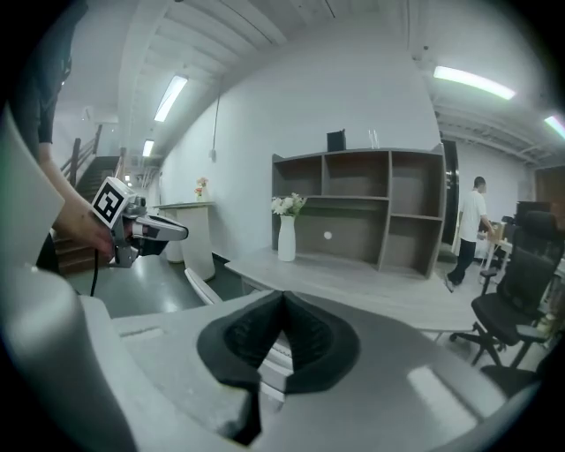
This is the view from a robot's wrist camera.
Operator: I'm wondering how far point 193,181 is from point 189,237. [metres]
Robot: ~1.154m
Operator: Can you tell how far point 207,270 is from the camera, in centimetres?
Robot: Estimated at 117.3cm.
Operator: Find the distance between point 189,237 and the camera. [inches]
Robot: Roughly 41.5in from the viewpoint.
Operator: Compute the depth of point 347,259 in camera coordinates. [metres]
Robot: Depth: 0.691m.
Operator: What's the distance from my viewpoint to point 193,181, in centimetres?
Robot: 173.3cm, roughly.
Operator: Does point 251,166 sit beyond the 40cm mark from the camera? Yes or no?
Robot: yes
